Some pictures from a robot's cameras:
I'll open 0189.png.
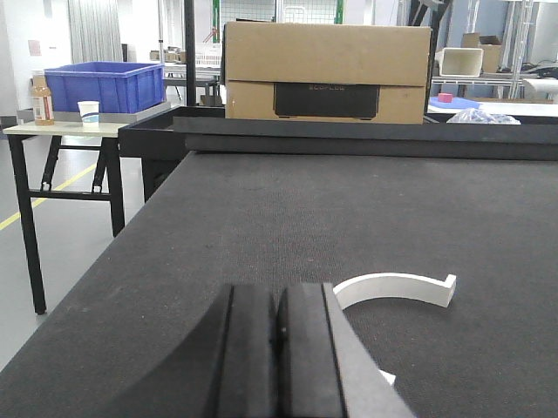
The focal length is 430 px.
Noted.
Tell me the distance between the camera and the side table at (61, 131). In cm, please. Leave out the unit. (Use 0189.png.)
139.0
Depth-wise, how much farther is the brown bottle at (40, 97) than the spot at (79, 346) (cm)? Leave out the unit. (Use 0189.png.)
106.2
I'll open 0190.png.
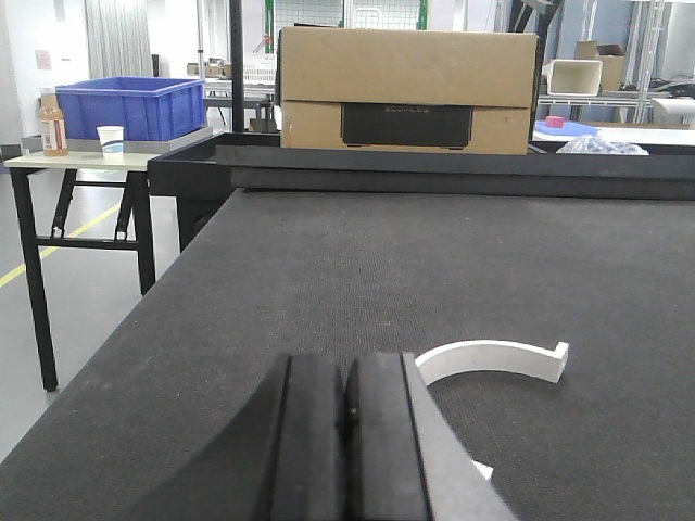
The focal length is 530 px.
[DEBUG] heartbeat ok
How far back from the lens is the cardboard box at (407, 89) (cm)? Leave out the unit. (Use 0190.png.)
95.5
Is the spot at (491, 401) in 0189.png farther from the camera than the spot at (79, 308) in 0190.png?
no
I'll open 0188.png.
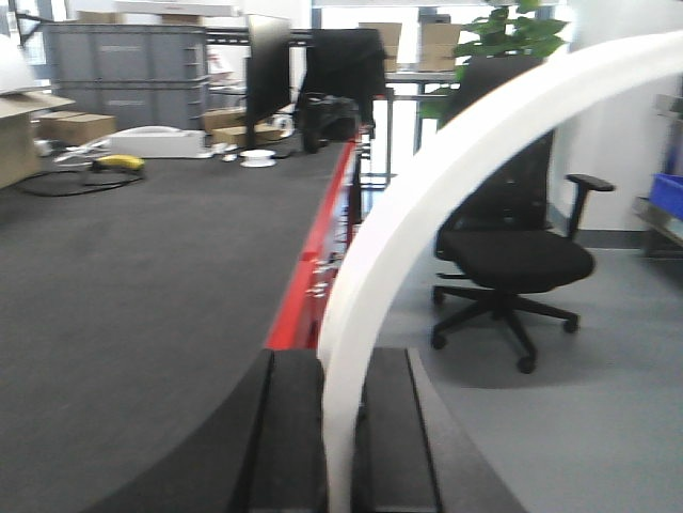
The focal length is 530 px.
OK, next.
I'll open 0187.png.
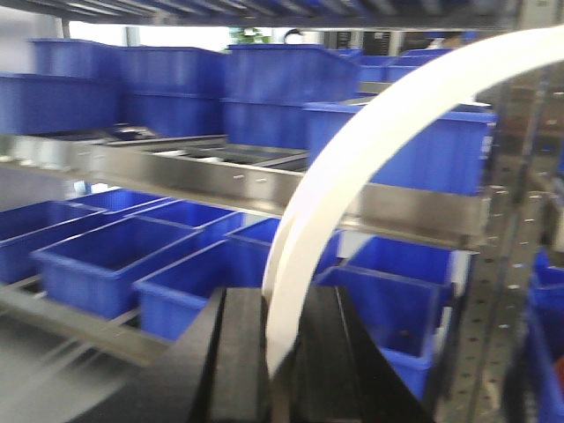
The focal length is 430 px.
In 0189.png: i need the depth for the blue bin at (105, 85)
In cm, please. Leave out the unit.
149.9
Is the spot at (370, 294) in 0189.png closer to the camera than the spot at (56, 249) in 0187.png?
yes
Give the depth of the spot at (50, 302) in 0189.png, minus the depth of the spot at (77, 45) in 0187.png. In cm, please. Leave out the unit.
-53.7
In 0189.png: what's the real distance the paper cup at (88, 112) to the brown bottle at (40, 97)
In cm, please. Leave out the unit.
15.8
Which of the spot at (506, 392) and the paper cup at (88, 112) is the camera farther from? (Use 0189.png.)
paper cup at (88, 112)
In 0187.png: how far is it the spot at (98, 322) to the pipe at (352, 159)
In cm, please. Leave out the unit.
143.6
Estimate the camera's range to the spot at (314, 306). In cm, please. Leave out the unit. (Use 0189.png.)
9.9
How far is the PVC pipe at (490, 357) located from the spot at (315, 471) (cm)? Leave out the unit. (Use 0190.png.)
37.4
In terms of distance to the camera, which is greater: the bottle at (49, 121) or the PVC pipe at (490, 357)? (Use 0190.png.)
bottle
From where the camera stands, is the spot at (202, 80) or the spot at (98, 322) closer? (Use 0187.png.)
spot at (98, 322)
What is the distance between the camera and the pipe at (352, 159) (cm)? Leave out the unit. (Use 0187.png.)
8.3
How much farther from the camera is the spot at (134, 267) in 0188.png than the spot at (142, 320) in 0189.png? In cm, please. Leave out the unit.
52.0
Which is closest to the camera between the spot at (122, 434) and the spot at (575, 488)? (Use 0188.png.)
spot at (122, 434)
